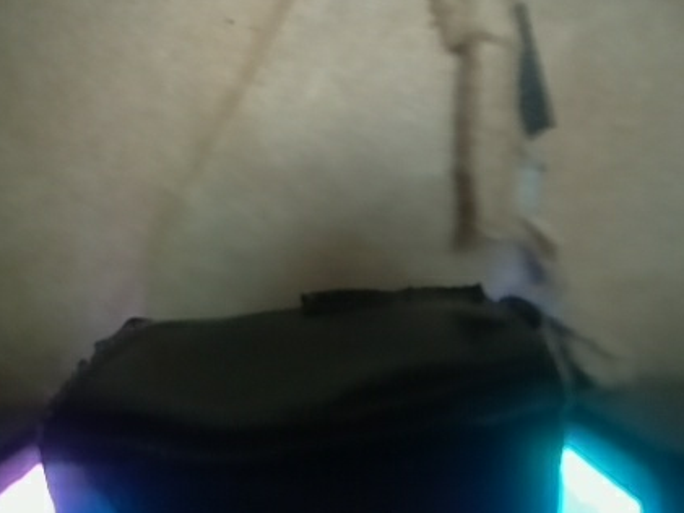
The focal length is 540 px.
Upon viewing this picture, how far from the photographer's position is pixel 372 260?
0.063m

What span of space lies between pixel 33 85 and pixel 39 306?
0.027m

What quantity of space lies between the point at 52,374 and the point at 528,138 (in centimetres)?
6.4

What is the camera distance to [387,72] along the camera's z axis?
59 millimetres

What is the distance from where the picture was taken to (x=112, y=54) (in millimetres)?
57

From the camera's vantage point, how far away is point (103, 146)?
5.9 centimetres

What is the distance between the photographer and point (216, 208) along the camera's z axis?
6.1cm

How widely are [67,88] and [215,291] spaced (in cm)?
2.9

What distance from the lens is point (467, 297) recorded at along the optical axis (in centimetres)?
6.4

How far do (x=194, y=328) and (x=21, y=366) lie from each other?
2.4 cm

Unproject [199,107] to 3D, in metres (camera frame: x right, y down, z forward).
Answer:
(-0.016, -0.017, 0.059)

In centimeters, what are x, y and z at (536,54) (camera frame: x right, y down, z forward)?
(2.1, -2.2, 5.9)

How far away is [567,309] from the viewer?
0.066 metres

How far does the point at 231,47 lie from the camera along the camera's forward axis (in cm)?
5.7

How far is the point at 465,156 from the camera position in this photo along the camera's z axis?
61 millimetres

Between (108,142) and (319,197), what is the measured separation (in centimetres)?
2.5

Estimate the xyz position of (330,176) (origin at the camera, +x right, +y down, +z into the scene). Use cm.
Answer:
(-0.1, -0.9, 6.1)

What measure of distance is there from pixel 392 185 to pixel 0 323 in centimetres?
5.2
